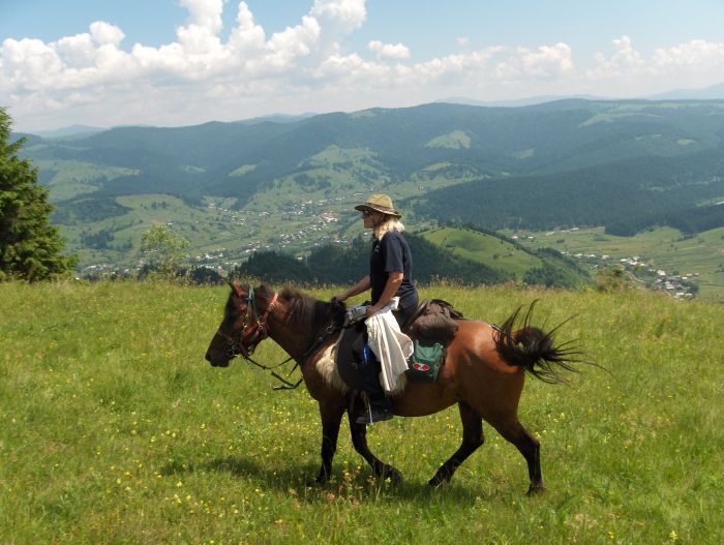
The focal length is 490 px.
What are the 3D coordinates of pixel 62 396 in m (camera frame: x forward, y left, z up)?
(8.80, 5.43, -2.25)

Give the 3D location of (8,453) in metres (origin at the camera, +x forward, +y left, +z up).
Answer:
(6.84, 4.98, -2.55)

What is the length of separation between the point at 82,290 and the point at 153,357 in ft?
24.7

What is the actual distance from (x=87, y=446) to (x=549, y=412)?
796cm

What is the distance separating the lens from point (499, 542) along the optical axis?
5273mm

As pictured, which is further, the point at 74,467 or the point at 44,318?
the point at 44,318

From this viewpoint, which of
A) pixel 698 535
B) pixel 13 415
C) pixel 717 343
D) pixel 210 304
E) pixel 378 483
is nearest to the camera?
pixel 698 535

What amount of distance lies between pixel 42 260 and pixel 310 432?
21.2 metres

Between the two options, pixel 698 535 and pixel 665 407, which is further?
pixel 665 407

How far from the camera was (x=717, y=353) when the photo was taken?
39.4 feet

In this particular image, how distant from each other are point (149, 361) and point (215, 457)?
4.16 meters

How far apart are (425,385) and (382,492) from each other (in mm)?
1515

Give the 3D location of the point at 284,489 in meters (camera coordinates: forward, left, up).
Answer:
(6.67, 1.06, -2.99)

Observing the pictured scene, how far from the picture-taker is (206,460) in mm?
7406

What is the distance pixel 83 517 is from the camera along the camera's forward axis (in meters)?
5.60

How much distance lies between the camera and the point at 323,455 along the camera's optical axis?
267 inches

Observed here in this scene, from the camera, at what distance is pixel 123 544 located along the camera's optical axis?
5.18 metres

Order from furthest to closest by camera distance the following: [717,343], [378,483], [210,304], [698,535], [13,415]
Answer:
1. [210,304]
2. [717,343]
3. [13,415]
4. [378,483]
5. [698,535]

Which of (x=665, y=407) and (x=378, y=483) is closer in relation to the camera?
(x=378, y=483)

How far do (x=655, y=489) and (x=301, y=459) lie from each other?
4.98 meters

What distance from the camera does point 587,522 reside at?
18.1 feet

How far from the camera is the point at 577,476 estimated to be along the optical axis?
676 cm

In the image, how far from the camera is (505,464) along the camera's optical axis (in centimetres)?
710
